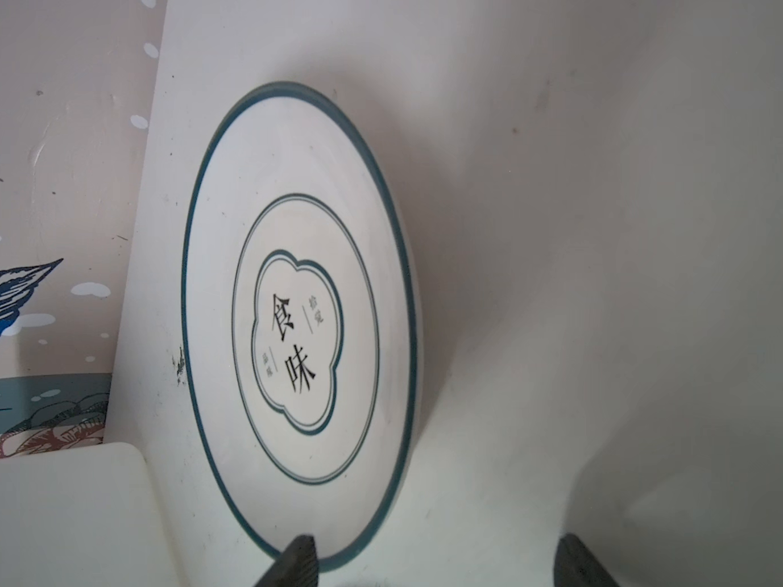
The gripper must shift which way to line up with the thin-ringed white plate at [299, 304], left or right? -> Should be left.
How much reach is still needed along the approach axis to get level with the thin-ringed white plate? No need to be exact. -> About 94 mm.
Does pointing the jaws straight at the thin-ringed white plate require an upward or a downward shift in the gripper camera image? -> Up, in the image.
